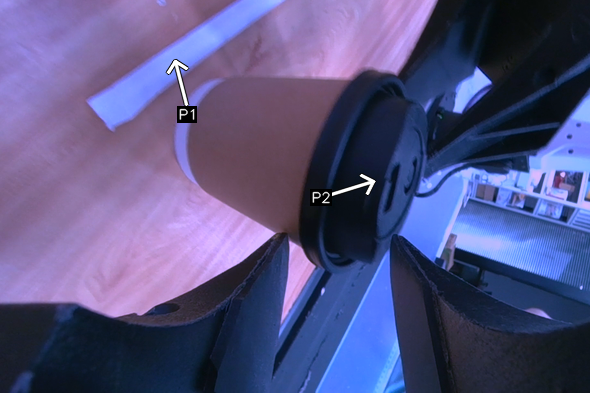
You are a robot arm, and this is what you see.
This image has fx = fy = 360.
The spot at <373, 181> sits 1.5 inches from the gripper's fingertips.
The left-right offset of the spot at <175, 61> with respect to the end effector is 2.9 inches left.
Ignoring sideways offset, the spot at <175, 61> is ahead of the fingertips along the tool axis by 2.7 inches.
